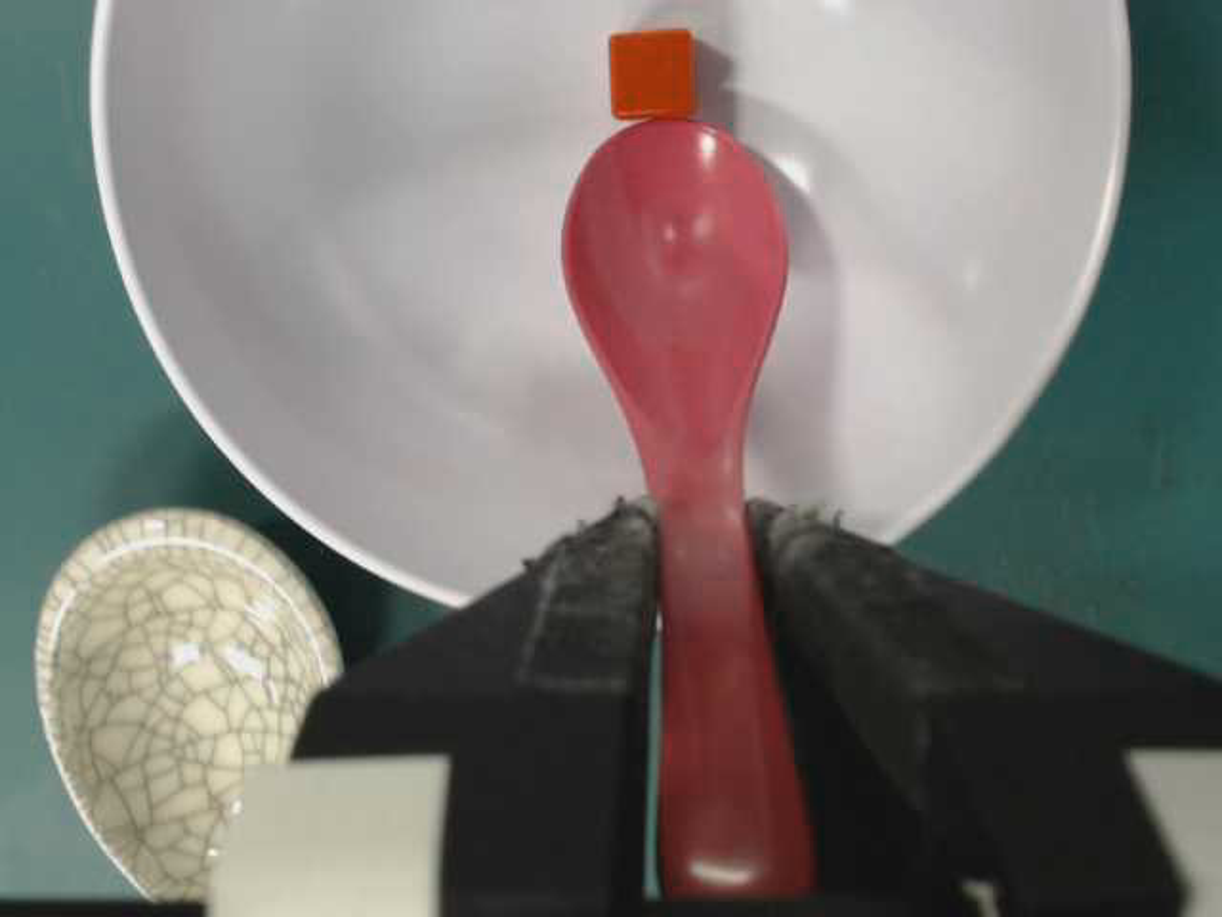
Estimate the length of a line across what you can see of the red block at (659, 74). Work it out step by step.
Physical size ≈ 1.5 cm
Endpoints: (609, 76), (695, 73)
Apparent size = √((695 - 609)² + (76 - 73)²) = 86 px
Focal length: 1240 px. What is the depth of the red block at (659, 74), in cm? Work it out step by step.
Distance from the camera = focal length · physical size / apparent size = 1240 · 1.5 / 86 = 21.6 cm
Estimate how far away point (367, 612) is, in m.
0.27
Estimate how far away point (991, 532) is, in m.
0.26
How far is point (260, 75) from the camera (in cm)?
20.6
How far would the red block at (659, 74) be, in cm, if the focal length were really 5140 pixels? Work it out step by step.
Distance from the camera = focal length · physical size / apparent size = 5140 · 1.5 / 86 = 89.7 cm
